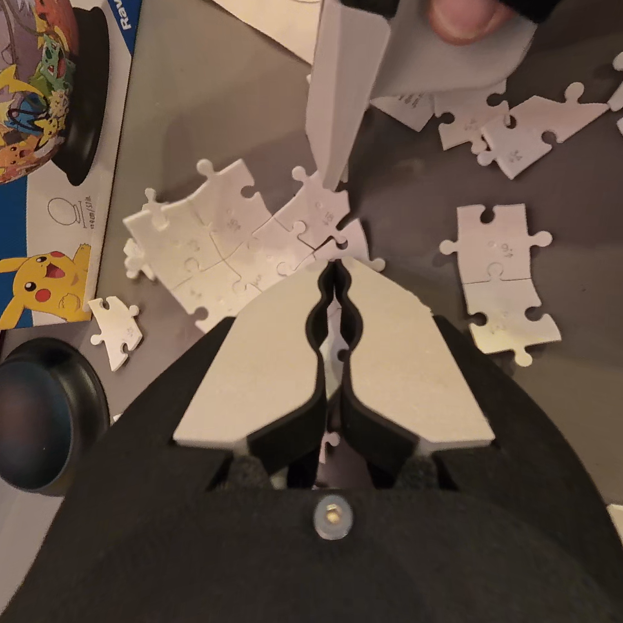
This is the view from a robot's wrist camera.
From the viewpoint of this photo, the grey table at (207, 100) is 16.1 centimeters away.
The 3D distance between the black round stand at (43, 414) and the spot at pixel (183, 455) comes to 17.7 centimeters.
From the viewpoint of this photo, the black round stand at (43, 414) is 19.3 centimeters away.
The scene depth at the colourful puzzle box at (29, 108) is 14.1 centimeters.
The range from the camera to the spot at pixel (333, 434) is 15.0 centimeters.
From the viewpoint of this photo, the spot at pixel (608, 515) is 5.1 centimeters away.
The spot at pixel (405, 409) appears at a camera distance of 6.9 centimeters.
